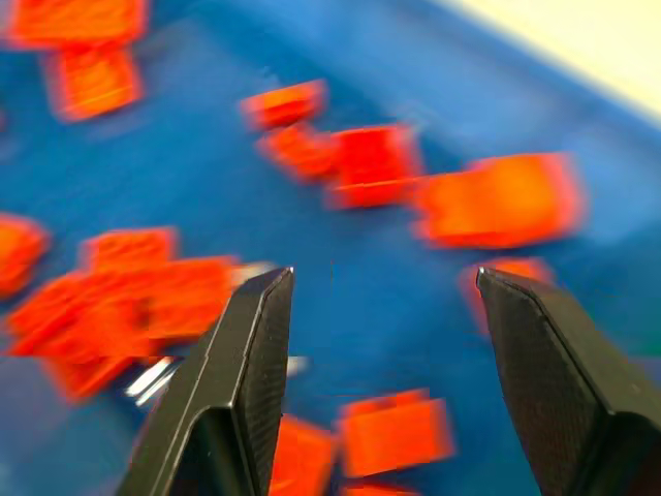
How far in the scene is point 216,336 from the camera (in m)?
0.070

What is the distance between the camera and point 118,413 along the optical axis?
14.7 cm

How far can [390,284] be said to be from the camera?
0.564 feet

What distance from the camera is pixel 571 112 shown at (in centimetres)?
20.5

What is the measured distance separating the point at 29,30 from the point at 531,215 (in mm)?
255

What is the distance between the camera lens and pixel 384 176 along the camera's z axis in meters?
0.182

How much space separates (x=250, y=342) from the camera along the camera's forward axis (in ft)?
0.225

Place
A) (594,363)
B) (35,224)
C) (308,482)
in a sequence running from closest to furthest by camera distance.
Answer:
1. (594,363)
2. (308,482)
3. (35,224)

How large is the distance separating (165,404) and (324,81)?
0.623 feet

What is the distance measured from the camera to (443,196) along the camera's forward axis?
17.8 centimetres

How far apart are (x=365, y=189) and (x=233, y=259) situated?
0.065m

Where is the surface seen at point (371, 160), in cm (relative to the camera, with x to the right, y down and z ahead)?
(2.1, -3.9, 18.5)

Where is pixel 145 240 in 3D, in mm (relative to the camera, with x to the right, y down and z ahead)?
(-75, -3, 170)

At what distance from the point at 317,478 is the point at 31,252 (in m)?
0.147

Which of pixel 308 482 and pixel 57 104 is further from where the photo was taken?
pixel 57 104

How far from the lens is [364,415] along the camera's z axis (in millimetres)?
139

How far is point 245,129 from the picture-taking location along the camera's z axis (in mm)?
203

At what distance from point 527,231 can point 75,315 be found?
0.182 meters

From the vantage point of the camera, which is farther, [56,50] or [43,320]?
[56,50]

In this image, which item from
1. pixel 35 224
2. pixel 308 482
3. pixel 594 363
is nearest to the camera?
pixel 594 363

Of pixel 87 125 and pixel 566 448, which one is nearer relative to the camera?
pixel 566 448

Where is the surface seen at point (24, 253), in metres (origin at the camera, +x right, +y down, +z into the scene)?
(-0.126, 0.002, 0.169)
